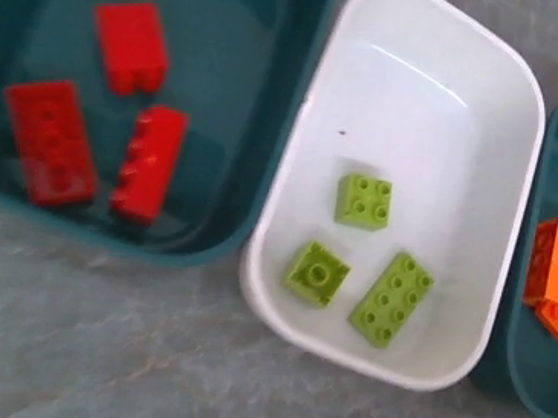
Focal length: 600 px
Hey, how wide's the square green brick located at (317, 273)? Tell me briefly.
The square green brick located at (317, 273) measures 1.3 in across.

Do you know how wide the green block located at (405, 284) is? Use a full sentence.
Measured across, the green block located at (405, 284) comes to 1.3 in.

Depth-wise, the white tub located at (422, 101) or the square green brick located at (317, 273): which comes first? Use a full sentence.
Between the white tub located at (422, 101) and the square green brick located at (317, 273), the lens is nearest to the square green brick.

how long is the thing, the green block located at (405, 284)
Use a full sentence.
In real life, the green block located at (405, 284) is about 2.5 in long.

